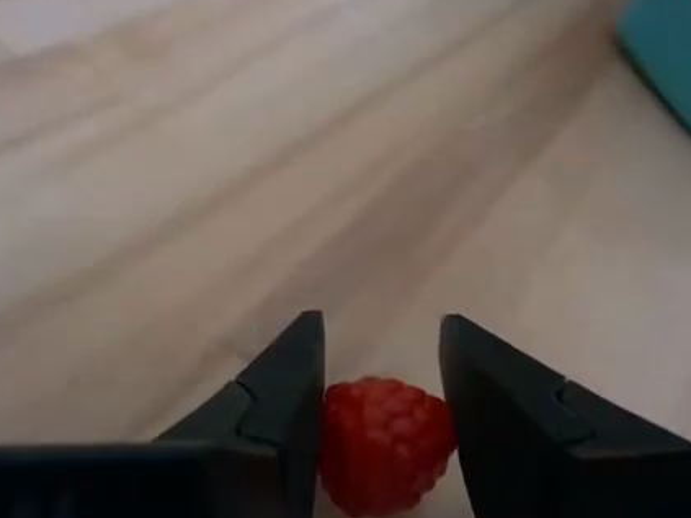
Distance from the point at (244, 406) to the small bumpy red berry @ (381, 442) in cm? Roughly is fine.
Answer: 3
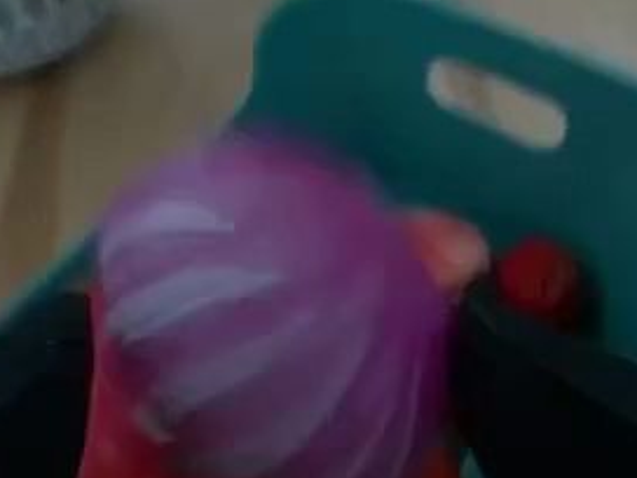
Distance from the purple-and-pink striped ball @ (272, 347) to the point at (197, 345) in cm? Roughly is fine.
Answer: 1
